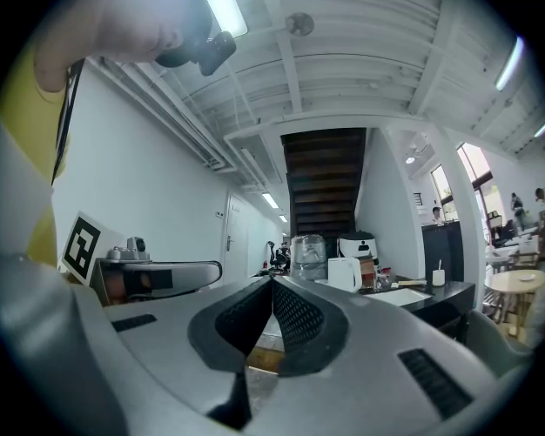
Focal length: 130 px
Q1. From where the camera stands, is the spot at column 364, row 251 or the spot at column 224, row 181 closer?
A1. the spot at column 364, row 251

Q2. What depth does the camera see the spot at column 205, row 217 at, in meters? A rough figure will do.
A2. around 2.1 metres

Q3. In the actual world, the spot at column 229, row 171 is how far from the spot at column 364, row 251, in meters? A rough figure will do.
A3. around 2.5 metres

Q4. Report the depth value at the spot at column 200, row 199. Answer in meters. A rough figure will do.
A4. around 2.0 metres

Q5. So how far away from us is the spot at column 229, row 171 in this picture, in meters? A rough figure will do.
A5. around 2.2 metres

